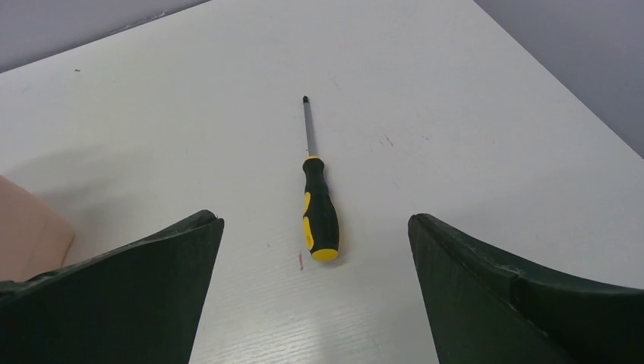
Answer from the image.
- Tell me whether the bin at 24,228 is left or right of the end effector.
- Left
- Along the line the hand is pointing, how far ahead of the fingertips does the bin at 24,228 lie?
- Approx. 6.7 cm
